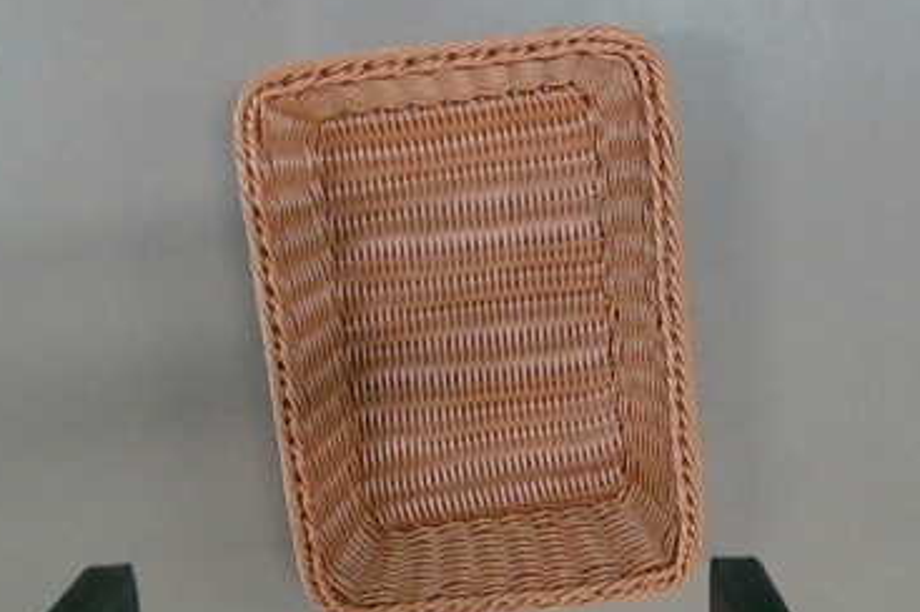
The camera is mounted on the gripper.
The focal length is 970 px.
Query: From the camera, how far is the basket? (in cm)
Result: 59.6 cm
Query: Measured side to side, is the basket larger than 46 cm? (yes/no)
Result: No
